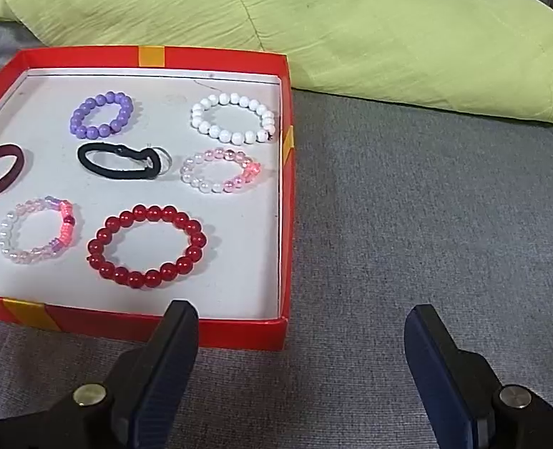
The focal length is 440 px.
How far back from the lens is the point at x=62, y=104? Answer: around 338 mm
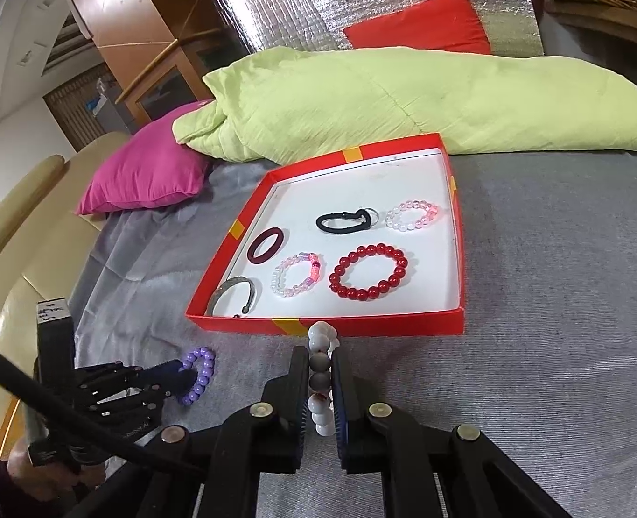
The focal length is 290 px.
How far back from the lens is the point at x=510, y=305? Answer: around 170 mm
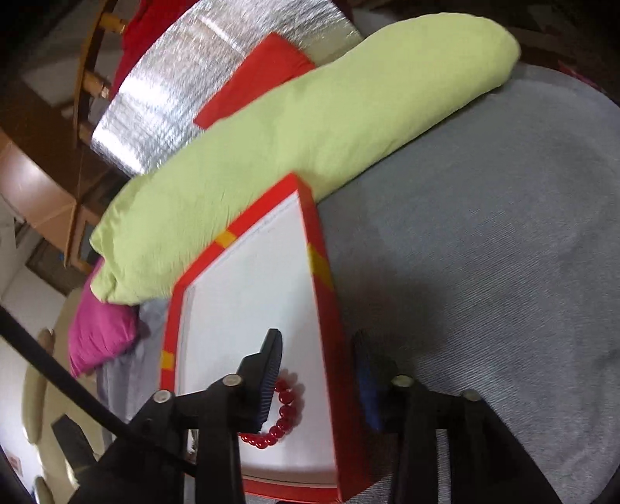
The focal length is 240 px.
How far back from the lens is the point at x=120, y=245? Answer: around 309 mm
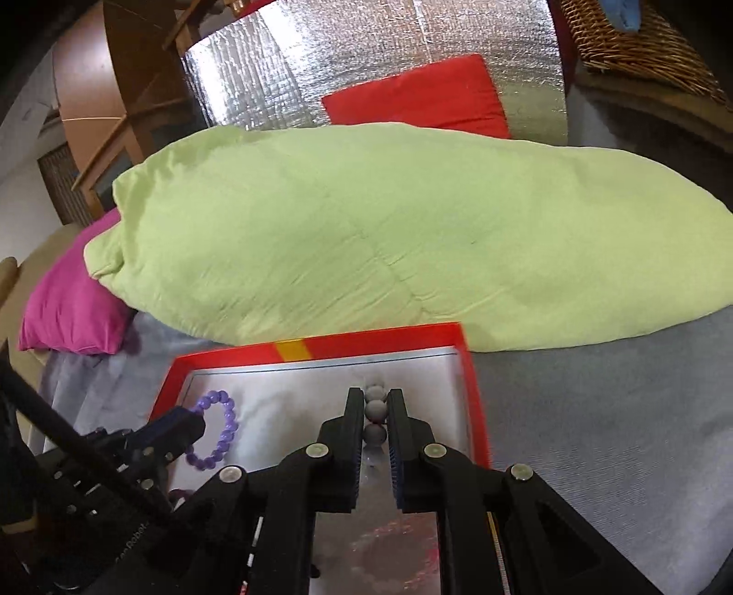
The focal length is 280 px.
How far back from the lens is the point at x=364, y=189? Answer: around 166 mm
